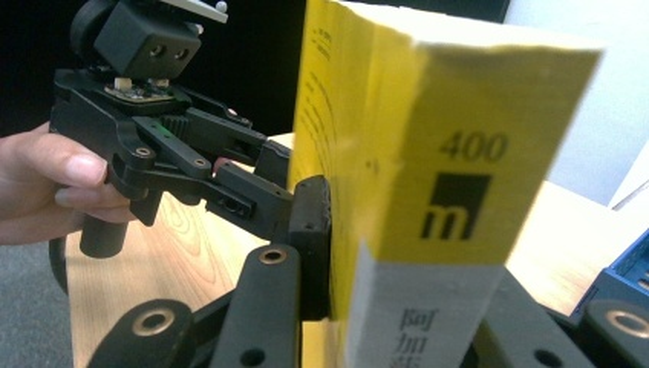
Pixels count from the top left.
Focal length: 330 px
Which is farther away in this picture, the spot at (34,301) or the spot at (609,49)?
The spot at (609,49).
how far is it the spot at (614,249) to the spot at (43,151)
20.3in.
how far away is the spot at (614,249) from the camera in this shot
14.7in.
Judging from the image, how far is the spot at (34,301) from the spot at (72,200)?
51.3in.
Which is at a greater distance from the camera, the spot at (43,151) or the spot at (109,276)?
The spot at (109,276).
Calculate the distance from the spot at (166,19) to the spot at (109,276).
8.6in.
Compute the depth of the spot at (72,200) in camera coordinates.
6.8in.
